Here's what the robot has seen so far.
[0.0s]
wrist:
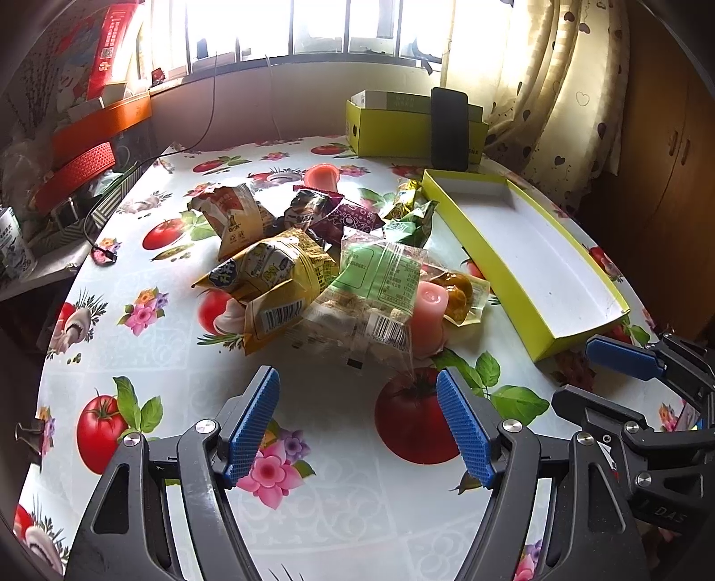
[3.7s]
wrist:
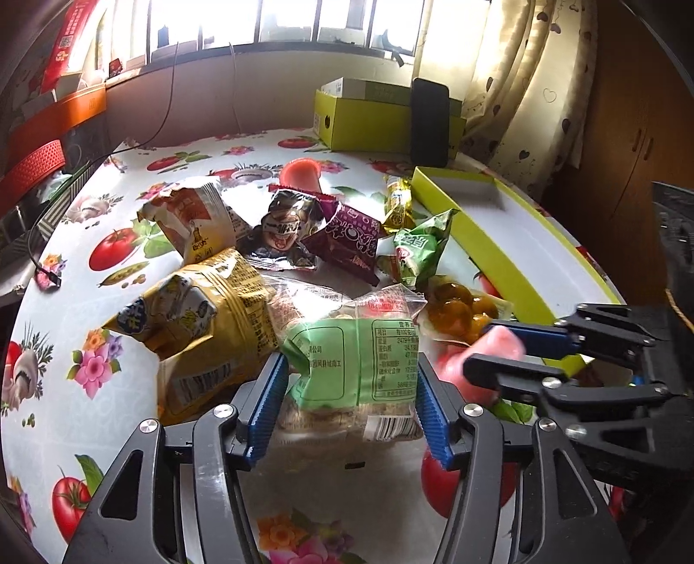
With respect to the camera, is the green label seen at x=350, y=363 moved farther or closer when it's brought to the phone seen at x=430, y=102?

Farther

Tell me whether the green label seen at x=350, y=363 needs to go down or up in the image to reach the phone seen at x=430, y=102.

Up

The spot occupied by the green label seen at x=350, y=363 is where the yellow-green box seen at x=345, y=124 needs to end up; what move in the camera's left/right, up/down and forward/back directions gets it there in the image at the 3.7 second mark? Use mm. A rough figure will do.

0 millimetres right, 296 millimetres down, 283 millimetres back

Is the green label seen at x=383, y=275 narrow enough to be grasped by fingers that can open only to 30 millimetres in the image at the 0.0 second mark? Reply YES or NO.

NO

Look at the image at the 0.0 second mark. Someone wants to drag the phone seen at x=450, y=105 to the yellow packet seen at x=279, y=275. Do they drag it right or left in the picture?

Left

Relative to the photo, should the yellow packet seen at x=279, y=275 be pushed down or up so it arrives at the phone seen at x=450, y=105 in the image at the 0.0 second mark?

Up

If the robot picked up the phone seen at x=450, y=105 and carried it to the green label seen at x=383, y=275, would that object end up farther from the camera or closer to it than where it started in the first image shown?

Closer

